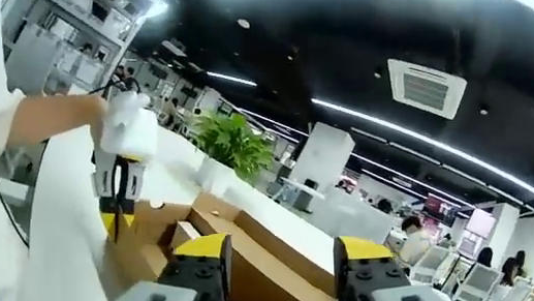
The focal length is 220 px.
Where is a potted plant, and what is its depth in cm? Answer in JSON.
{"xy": [239, 151], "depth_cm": 82.2}
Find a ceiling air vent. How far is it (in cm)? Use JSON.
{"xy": [427, 89], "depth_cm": 208.0}
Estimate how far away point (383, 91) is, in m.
2.907
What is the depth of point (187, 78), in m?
4.834
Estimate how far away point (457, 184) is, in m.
3.652
